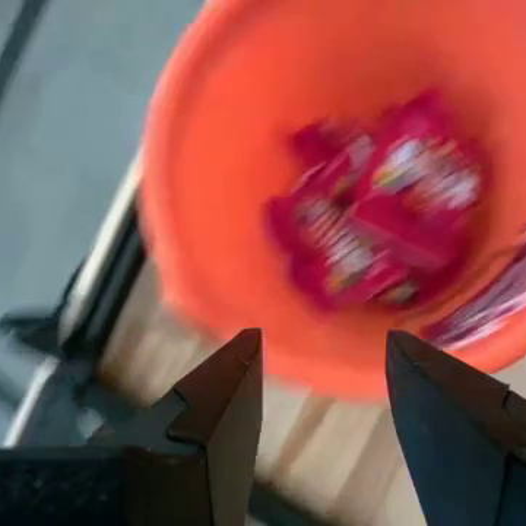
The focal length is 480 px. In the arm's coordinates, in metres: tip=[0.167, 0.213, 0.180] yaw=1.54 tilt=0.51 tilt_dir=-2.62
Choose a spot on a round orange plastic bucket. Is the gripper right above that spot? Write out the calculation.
Round orange plastic bucket: pixel (284, 63)
Going straight down, the gripper lands at: (388, 320)
Error right in the picture ≈ -0.036 m
Error up in the picture ≈ 0.118 m
Picture right, in the arm's axes = (cos(yaw), sin(yaw)) = (cos(1.54), sin(1.54)) = (0.031, 1.000)
Picture up, in the arm's axes = (-sin(yaw), cos(yaw)) = (-1.000, 0.031)
Move = error right × picture right + error up × picture up = -0.036 × (0.031, 1.000) + 0.118 × (-1.000, 0.031) = (-0.119, -0.032) m
Target = tip + move = (0.167, 0.213) + (-0.119, -0.032) = (0.048, 0.181) m
Length of the move = √((-0.119)² + (-0.032)²) = 0.123 m
Lined up (within 0.02 m)? 0.123 ≥ 0.02, so no
